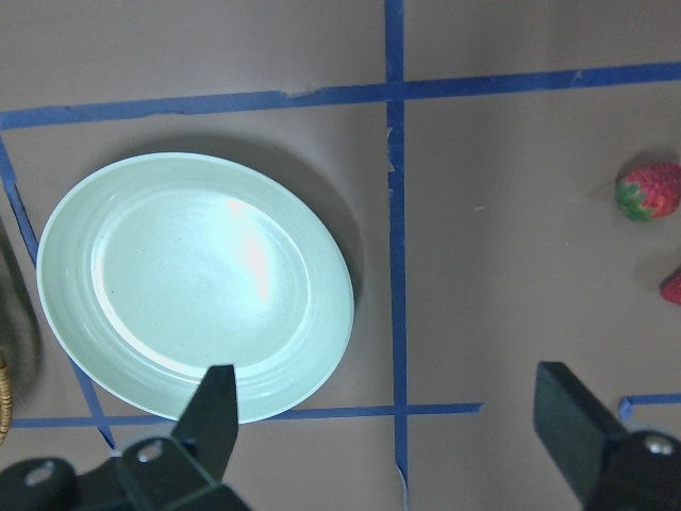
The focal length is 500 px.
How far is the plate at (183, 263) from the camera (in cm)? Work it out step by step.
True span ≈ 19.3 cm
Edges: (37, 277), (353, 295)
Span in pixels = √((353 - 37)² + (295 - 277)²) = 317 px
Distance = focal length × true span / span in pixels = 500 × 19.3 / 317 = 30.4 cm
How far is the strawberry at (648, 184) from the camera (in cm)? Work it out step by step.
True span ≈ 3.1 cm
Edges: (648, 165), (648, 220)
Span in pixels = 220 - 165 = 55 px
Distance = focal length × true span / span in pixels = 500 × 3.1 / 55 = 28.2 cm
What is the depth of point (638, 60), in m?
0.265
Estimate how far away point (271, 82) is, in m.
0.274
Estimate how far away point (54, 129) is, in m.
0.288
